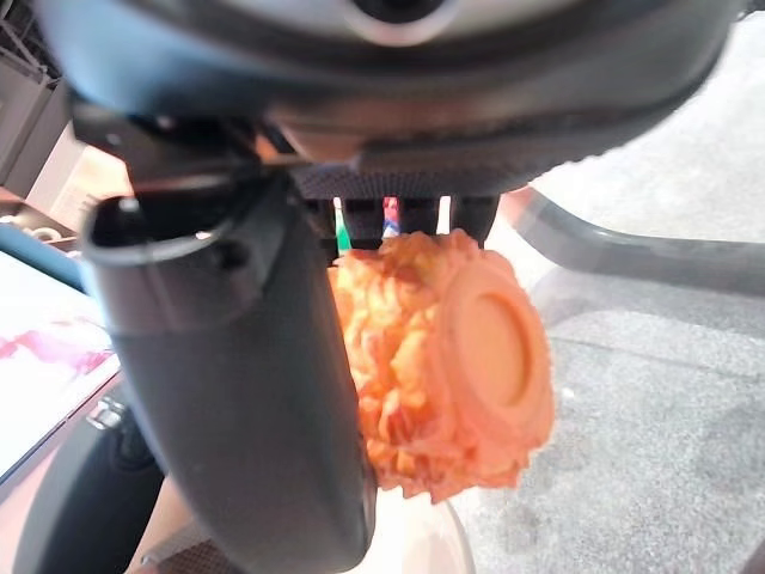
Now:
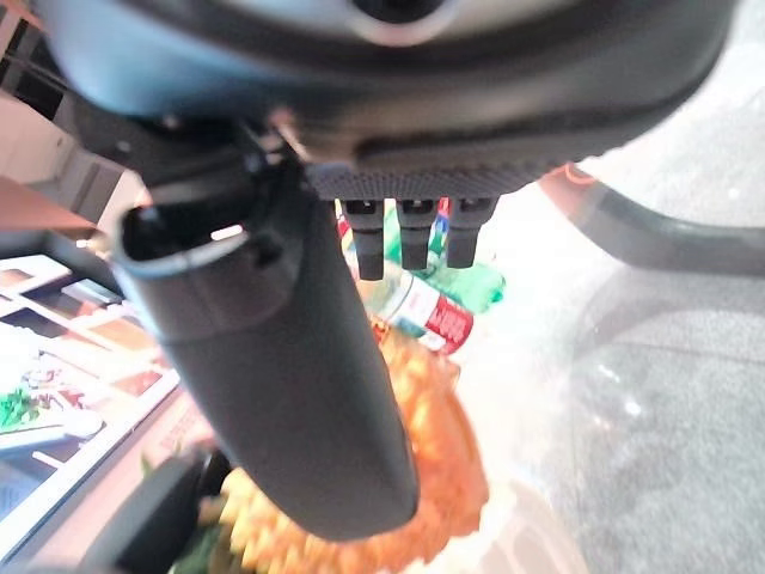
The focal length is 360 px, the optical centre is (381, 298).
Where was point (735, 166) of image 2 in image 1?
[656, 179]
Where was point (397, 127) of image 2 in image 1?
on the gripper
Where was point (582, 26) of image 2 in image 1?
on the gripper
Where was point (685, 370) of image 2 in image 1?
[599, 364]
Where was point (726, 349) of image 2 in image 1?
[634, 346]
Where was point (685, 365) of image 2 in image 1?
[600, 359]
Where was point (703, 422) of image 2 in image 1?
[611, 411]
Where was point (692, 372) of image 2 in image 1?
[605, 366]
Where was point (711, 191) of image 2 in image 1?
[633, 201]
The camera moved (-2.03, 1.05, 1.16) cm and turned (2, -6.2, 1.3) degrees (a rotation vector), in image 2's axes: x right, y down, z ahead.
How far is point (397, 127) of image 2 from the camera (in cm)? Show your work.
Match in image 1: it moves with the camera, so can't triangulate
Depth by eye: about 4.6 cm
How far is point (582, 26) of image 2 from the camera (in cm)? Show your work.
Match in image 1: it moves with the camera, so can't triangulate
Depth by eye: about 3.9 cm
